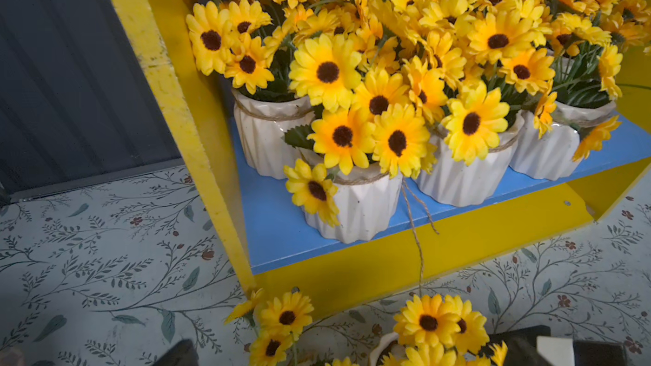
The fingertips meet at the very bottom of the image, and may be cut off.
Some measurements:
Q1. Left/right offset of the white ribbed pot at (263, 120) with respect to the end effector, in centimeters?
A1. Left by 7.4 cm

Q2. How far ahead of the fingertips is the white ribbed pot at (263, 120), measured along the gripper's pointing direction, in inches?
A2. 7.9 in

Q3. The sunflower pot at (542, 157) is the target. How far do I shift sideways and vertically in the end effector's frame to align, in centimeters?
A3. Right by 19.0 cm and down by 3.4 cm

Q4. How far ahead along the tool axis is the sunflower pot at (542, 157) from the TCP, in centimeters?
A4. 22.0 cm

